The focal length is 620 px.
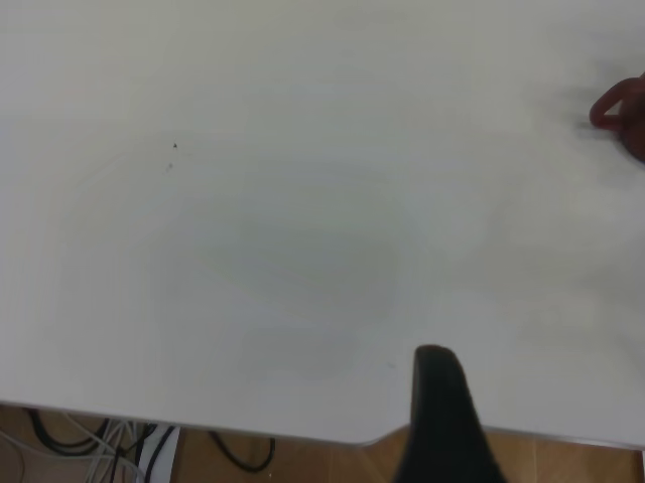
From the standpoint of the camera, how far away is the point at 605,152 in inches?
23.26

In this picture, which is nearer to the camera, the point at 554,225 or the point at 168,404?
the point at 168,404

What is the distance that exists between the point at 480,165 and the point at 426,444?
0.51 metres

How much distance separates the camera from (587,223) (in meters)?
0.56

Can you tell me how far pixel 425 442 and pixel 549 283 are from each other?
1.544 ft

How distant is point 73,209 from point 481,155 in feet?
1.21

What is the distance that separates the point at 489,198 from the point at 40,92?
427 mm

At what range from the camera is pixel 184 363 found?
481mm

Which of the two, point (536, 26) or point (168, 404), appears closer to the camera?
point (168, 404)

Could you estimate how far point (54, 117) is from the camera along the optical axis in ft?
1.88

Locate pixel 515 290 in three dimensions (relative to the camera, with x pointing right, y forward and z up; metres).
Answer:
(0.157, 0.524, -0.035)

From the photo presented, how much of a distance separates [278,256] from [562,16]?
0.41m

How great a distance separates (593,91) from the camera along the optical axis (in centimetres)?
62.2

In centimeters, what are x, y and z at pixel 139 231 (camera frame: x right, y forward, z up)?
(-16.1, 52.7, 1.4)

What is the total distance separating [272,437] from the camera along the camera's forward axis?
1.534 ft

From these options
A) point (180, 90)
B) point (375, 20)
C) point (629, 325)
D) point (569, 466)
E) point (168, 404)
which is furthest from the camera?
point (569, 466)

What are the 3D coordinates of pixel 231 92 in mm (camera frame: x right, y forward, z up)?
(-94, 596, 151)

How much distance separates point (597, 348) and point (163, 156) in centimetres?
40.6

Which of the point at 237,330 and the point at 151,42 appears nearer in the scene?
the point at 237,330

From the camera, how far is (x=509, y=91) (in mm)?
616

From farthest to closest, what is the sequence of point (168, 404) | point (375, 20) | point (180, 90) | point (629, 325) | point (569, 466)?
point (569, 466) → point (375, 20) → point (180, 90) → point (629, 325) → point (168, 404)

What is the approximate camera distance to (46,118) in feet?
1.87

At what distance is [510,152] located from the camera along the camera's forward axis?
0.58m
